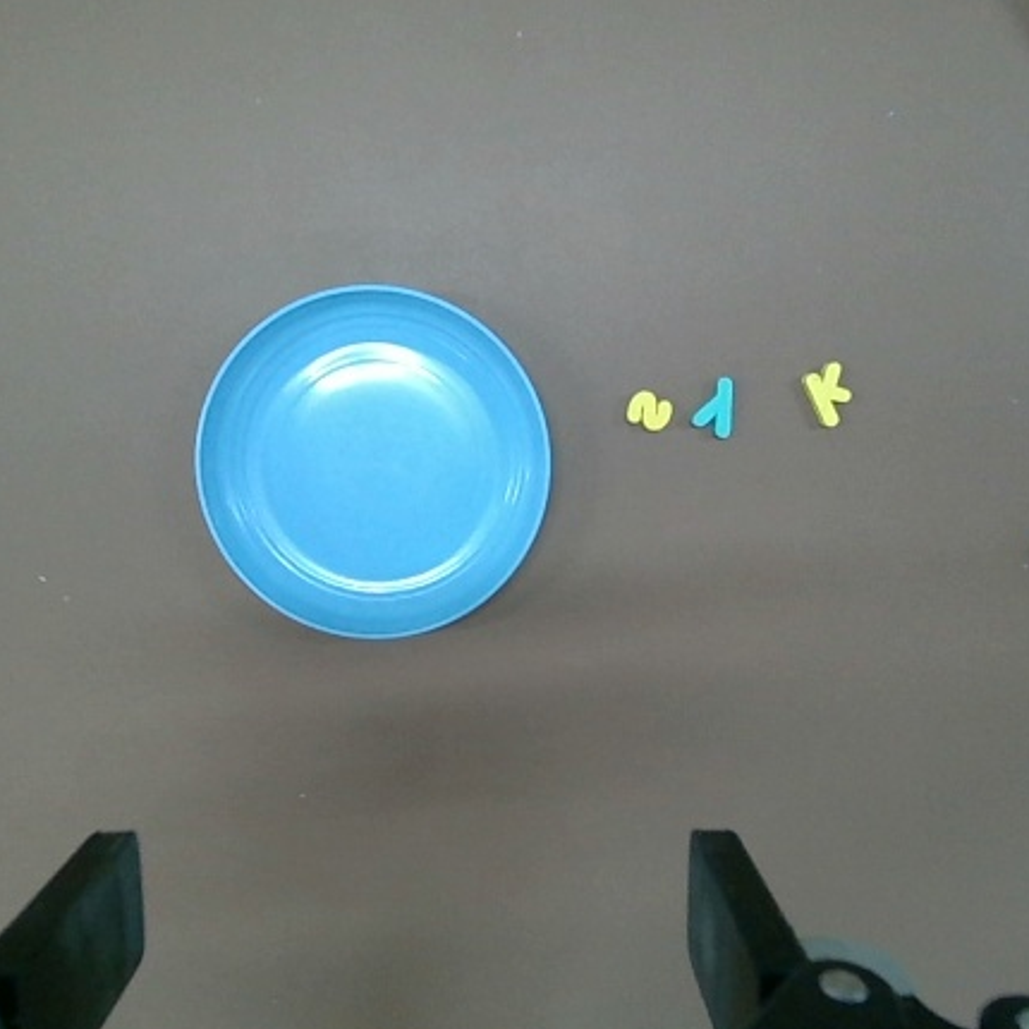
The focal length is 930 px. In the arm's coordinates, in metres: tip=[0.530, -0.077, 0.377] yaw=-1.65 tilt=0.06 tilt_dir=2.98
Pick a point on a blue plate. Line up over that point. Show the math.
Blue plate: pixel (376, 465)
Spot straight below the gripper: (462, 511)
Gap right in the picture ≈ -0.048 m
Gap up in the picture ≈ 0.027 m
Picture right, in the arm's axes = (cos(yaw), sin(yaw)) = (cos(-1.65), sin(-1.65)) = (-0.079, -0.997)
Picture up, in the arm's axes = (-sin(yaw), cos(yaw)) = (0.997, -0.079)
Move = gap right * picture right + gap up * picture up = -0.048 * (-0.079, -0.997) + 0.027 * (0.997, -0.079) = (0.031, 0.046) m
Target = tip + move = (0.530, -0.077) + (0.031, 0.046) = (0.561, -0.031) m
Length of the move = sqrt(0.031^2 + 0.046^2) = 0.055 m
Lined up already (within 0.02 m)? 0.055 >= 0.02, so no
